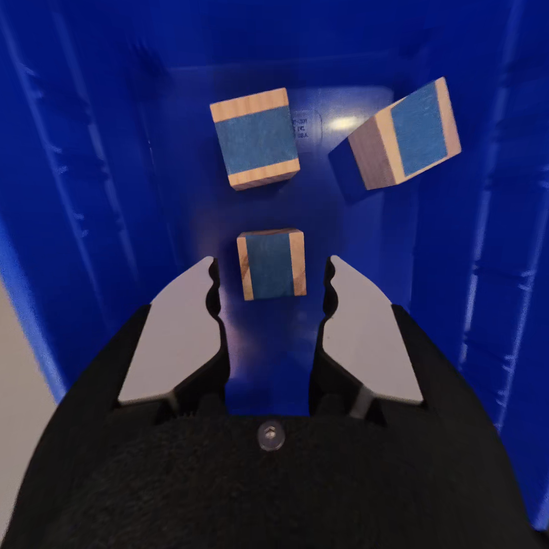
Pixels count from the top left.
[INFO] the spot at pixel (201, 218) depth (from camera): 0.16 meters
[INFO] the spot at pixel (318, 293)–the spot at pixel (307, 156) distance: 0.10 meters
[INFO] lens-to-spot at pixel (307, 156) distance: 0.16 meters
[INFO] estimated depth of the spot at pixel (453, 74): 0.13 meters
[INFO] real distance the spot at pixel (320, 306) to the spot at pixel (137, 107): 0.18 meters
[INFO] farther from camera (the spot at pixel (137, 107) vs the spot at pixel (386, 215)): the spot at pixel (386, 215)
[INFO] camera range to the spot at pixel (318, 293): 0.19 meters
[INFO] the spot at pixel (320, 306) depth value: 0.19 meters
